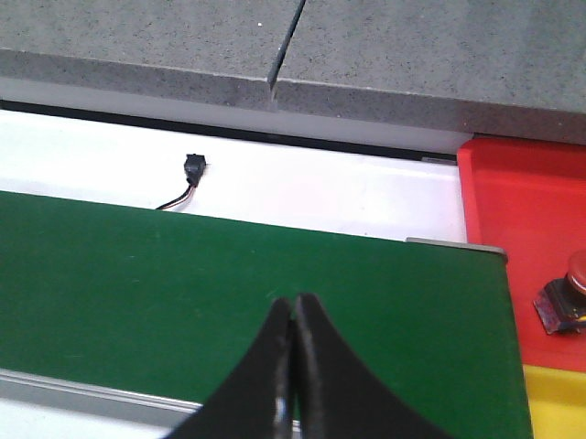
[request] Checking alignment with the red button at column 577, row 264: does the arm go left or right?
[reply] right
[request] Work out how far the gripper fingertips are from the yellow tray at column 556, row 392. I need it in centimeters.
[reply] 32 centimeters
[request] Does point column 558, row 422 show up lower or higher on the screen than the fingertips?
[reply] lower
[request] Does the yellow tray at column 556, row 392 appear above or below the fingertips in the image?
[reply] below
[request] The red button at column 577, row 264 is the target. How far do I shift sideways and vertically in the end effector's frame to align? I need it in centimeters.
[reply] 21 centimeters to the right, then 9 centimeters down
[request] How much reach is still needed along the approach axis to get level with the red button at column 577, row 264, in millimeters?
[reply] 209 millimeters
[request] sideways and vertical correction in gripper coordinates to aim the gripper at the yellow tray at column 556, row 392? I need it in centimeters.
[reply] 20 centimeters to the right, then 18 centimeters down
